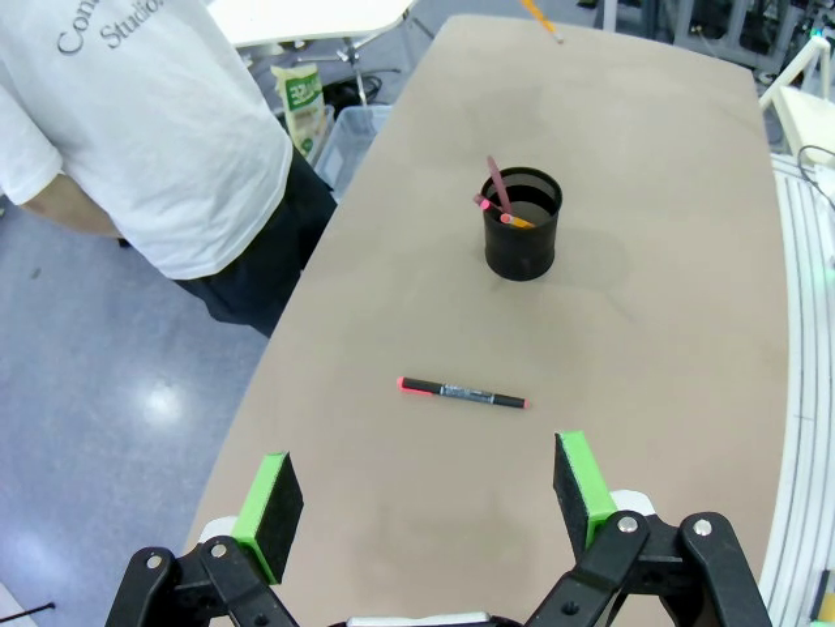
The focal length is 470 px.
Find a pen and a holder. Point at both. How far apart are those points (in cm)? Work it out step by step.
Pen: pixel (459, 393), depth ≈ 47.8 cm
Holder: pixel (522, 241), depth ≈ 46.4 cm
Offset across the image ≈ 16.7 cm
Depth offset = 47.8 - 46.4 = 1.4 cm
Total distance = √(offset across the image² + depth offset²) = √(16.7² + 1.4²) = 16.8 cm
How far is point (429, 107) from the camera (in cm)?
68.5
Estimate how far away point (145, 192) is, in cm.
60.0
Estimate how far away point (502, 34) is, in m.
0.75
